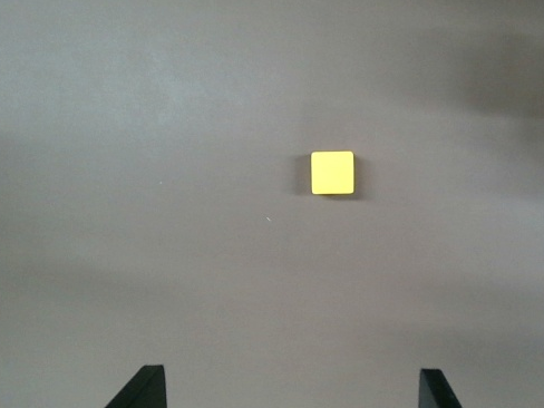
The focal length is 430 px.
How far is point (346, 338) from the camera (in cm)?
58.6
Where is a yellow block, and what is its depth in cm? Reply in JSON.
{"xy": [333, 167], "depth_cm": 50.8}
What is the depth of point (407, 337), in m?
0.582
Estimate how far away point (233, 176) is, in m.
0.564
